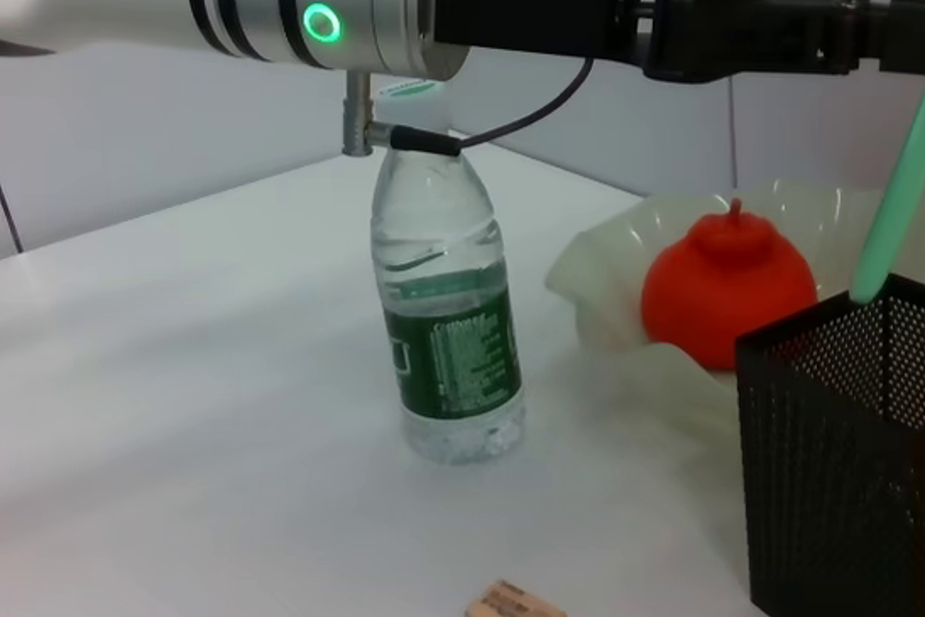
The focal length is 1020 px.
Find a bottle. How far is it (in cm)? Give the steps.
Pixel: (437, 240)
Edge pixels: (424, 154), (468, 462)
Size in pixels = sqrt((468 - 424)^2 + (462 - 154)^2) = 311 px
Actual size: about 14.7 cm
Depth = focal length * actual size / size in pixels = 1020 * 14.7 / 311 = 48.2 cm
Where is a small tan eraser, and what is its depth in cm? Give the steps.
Pixel: (513, 611)
Edge pixels: (469, 608), (555, 608)
Size in pixels = 555 - 469 = 86 px
Actual size: about 3.2 cm
Depth = focal length * actual size / size in pixels = 1020 * 3.2 / 86 = 38.0 cm
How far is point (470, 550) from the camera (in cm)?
42.7
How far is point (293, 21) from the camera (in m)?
0.353
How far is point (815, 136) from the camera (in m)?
0.597
